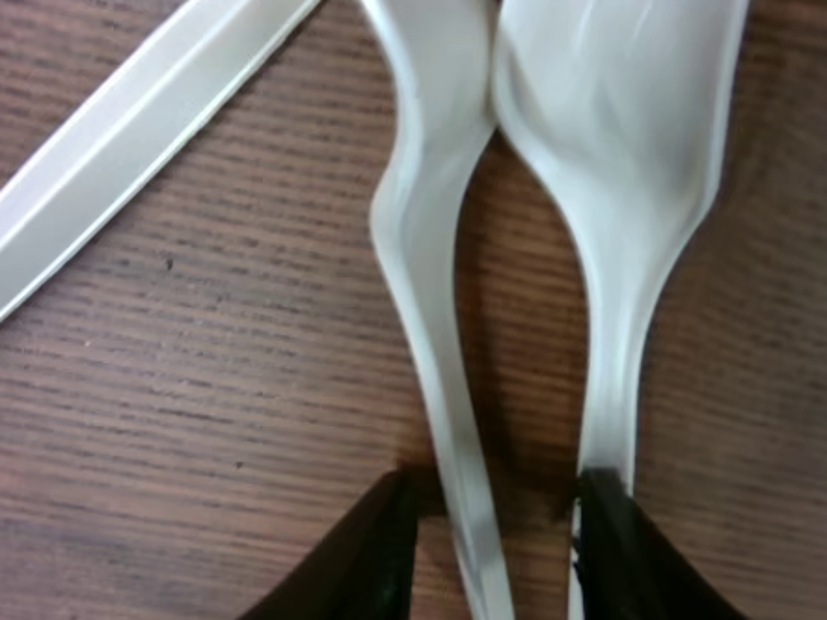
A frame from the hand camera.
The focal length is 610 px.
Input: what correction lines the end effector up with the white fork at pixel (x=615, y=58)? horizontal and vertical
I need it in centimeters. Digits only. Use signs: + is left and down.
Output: [-1.4, -6.5]
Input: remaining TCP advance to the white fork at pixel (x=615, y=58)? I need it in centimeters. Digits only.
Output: 0.5
